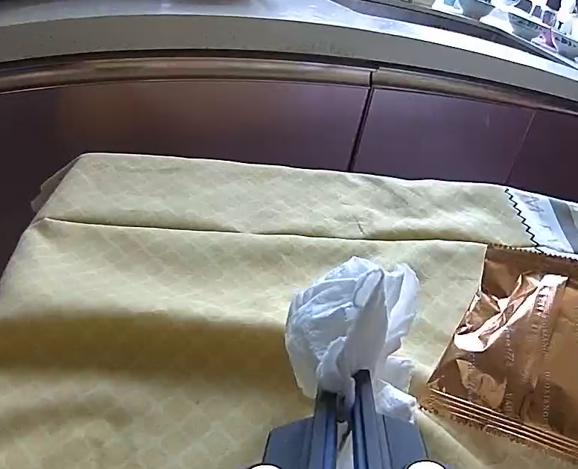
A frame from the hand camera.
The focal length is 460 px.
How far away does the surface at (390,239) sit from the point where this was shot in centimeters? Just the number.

30.8

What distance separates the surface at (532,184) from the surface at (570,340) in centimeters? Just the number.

73.7

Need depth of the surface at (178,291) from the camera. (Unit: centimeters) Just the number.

23.1

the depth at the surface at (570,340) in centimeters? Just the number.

16.1

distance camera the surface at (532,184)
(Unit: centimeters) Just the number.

79.3

